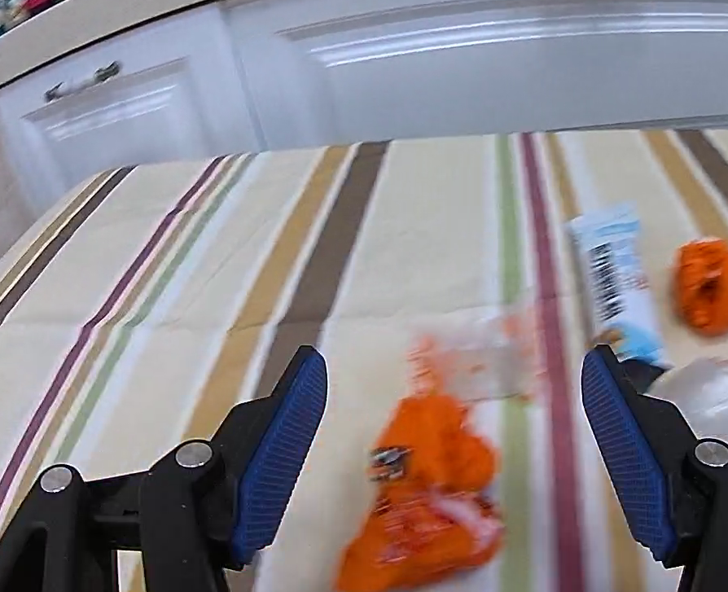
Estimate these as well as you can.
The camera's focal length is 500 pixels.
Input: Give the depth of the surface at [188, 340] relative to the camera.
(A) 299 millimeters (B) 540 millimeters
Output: A
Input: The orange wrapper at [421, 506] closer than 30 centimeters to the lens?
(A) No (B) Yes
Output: B
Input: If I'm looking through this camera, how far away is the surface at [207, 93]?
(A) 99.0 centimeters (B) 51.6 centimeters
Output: B
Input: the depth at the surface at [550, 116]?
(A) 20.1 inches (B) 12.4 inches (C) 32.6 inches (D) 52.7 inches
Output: A
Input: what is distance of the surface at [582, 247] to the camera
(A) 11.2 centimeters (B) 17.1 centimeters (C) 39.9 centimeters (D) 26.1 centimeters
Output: D
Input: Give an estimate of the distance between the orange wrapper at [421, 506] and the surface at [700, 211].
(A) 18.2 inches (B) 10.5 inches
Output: B
